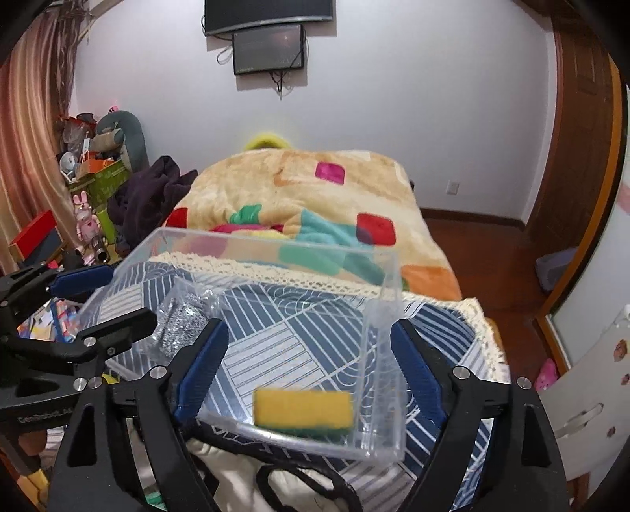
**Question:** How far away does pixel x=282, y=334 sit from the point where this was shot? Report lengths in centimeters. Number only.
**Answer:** 22.1

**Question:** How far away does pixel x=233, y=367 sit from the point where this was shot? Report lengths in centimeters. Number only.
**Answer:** 19.2

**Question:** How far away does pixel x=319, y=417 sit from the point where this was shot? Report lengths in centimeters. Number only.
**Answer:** 12.9

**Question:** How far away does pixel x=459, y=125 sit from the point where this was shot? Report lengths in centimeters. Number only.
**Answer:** 115.3

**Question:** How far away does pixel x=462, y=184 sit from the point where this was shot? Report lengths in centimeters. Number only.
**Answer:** 142.4

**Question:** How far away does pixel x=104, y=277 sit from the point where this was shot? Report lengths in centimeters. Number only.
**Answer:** 14.3

